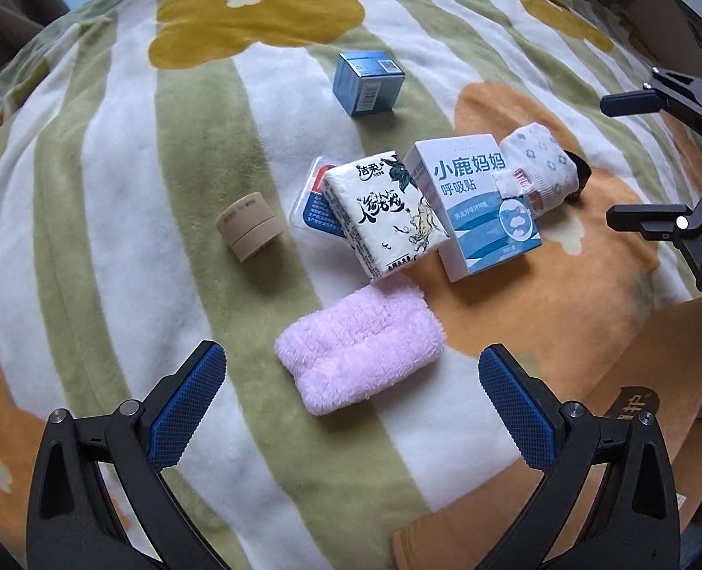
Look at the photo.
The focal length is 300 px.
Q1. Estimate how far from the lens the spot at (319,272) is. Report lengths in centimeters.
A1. That's 18.3 cm.

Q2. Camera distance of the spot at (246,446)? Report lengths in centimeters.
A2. I'd say 15.2 cm.

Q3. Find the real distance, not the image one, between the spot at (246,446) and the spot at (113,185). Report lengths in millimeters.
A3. Somewhere around 186 mm.

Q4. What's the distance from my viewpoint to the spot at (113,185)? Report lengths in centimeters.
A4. It's 14.7 cm away.

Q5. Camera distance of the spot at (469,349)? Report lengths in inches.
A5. I'd say 6.6 in.

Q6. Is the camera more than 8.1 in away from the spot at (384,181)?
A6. no

